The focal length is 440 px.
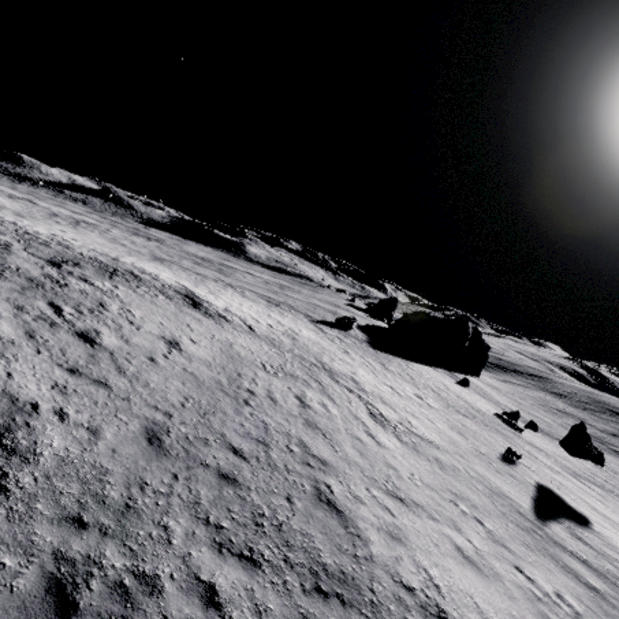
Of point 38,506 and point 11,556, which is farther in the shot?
point 38,506

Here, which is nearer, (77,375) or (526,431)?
(77,375)

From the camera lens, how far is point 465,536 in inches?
458

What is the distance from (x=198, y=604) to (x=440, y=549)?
21.6ft

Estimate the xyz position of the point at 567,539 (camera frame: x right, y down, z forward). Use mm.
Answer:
(10371, 9227, 15841)

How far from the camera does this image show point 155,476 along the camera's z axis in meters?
8.37

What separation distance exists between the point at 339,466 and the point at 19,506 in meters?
7.59

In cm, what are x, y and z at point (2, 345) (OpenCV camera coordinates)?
(-704, 91, 1065)

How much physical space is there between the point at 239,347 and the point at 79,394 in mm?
8993

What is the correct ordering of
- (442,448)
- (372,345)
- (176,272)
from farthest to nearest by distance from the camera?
(372,345) → (176,272) → (442,448)

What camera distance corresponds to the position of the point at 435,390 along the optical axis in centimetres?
3410

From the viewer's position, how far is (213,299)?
28.0 metres

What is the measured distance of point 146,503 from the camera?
7615 millimetres

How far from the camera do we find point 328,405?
1672cm

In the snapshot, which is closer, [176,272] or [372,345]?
[176,272]

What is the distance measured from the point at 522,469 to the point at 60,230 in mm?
37624

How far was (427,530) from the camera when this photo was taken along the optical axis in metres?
10.8

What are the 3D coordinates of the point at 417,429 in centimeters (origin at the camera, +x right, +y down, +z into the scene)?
(525, 587, 2021)

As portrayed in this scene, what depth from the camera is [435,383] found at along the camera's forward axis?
38.2 meters

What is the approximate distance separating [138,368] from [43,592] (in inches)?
288

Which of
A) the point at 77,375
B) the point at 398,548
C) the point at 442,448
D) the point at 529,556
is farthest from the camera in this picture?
the point at 442,448

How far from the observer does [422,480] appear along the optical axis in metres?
14.4

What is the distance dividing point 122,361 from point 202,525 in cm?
628
